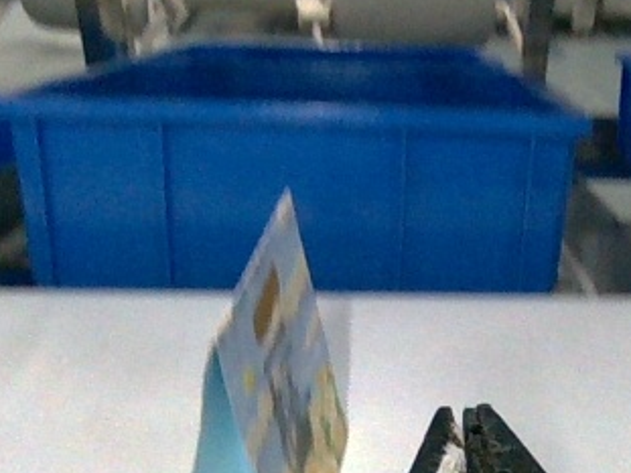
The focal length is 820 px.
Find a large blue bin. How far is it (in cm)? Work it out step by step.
Location: (425, 163)
Opposite edges: (18, 164), (570, 172)
Apparent size = √((570 − 18)² + (172 − 164)²) = 552 px
Real size ≈ 43.6 cm
Depth = focal length × real size / apparent size = 820 × 43.6 / 552 = 64.8 cm
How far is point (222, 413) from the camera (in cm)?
31.9
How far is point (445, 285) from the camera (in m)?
0.684
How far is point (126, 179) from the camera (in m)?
0.648
